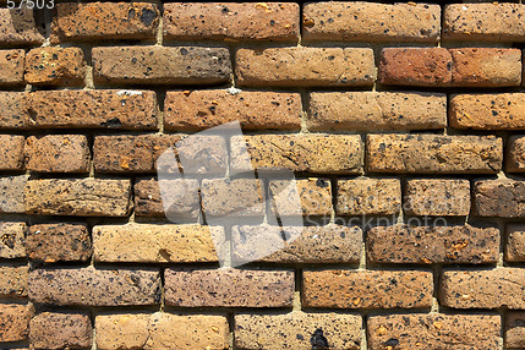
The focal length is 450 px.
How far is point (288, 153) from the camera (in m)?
0.672
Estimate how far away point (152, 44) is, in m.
0.681
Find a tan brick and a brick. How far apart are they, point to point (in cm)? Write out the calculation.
Tan brick: at (306, 66), depth ≈ 67.0 cm
Brick: at (433, 153), depth ≈ 67.8 cm
Difference in the image plane ≈ 23.1 cm
Depth difference = 67.8 − 67.0 = 0.8 cm
Straight-line distance = √(difference in the image plane² + depth difference²) = √(23.1² + 0.8²) = 23.1 cm
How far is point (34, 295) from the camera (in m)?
0.686
